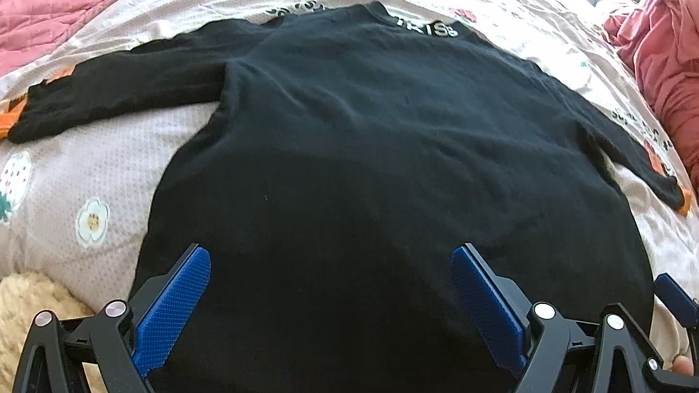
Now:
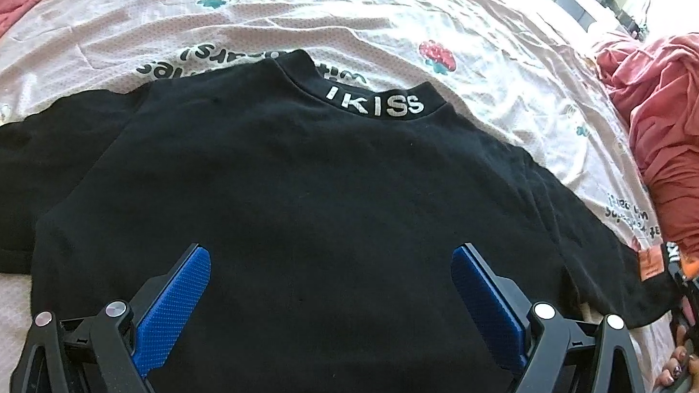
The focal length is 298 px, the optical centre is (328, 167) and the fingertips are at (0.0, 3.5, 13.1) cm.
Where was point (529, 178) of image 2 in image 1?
[539, 75]
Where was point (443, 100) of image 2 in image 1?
[469, 30]
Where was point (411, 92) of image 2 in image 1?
[448, 25]
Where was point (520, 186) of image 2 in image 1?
[532, 76]
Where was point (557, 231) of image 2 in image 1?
[567, 105]
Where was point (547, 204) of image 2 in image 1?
[557, 91]
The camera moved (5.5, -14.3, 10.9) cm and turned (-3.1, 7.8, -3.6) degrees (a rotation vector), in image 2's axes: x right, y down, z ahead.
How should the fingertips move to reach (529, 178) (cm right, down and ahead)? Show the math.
In image 1: (539, 75)
Lens distortion: too large to triangulate
Depth ≈ 25.6 cm
Right of the camera ≈ 20.6 cm
Down from the camera ≈ 1.2 cm
Offset = (right, down, depth) - fingertips = (20.6, 1.2, 25.6) - (0.0, 3.5, 13.1) = (20.6, -2.3, 12.5) cm
Between the fingers? no
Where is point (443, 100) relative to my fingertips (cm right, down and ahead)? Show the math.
In image 1: (469, 30)
Lens distortion: too large to triangulate
Depth ≈ 27.2 cm
Right of the camera ≈ 11.3 cm
Down from the camera ≈ -6.5 cm
Offset = (right, down, depth) - fingertips = (11.3, -6.5, 27.2) - (0.0, 3.5, 13.1) = (11.3, -10.0, 14.1) cm
Between the fingers? no
